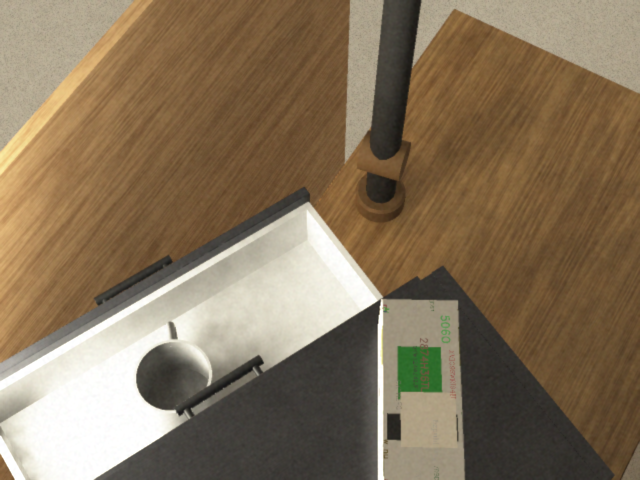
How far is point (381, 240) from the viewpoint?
1658mm

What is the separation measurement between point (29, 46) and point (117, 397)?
1772 mm

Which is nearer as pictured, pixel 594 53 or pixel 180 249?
pixel 180 249

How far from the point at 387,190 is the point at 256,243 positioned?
1.214 ft

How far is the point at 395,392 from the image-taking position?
3.189 feet

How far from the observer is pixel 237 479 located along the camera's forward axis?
1.005 m

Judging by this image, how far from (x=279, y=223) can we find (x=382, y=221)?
1.281 ft

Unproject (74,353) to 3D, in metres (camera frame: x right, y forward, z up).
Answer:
(-0.279, 1.242, -0.129)

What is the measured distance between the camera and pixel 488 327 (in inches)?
42.33

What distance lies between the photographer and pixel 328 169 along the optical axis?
2436 millimetres

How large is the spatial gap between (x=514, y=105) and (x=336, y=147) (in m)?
0.694

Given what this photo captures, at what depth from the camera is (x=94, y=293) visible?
164.0 cm

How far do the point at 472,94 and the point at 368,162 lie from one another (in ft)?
1.054

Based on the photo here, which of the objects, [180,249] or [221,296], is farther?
[180,249]

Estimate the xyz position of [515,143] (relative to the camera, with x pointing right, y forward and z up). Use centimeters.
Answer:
(31.1, 174.0, 15.3)

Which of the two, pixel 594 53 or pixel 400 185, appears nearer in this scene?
pixel 400 185

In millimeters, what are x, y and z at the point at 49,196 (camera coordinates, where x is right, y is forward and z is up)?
(-341, 1379, 55)

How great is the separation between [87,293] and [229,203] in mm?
425

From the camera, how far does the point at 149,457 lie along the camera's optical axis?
1015mm

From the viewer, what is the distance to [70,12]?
2.884 m

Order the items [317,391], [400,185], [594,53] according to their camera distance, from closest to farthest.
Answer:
[317,391]
[400,185]
[594,53]

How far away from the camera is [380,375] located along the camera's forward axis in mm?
1007

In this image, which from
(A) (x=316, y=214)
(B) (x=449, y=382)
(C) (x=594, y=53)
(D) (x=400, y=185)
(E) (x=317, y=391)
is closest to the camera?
(B) (x=449, y=382)
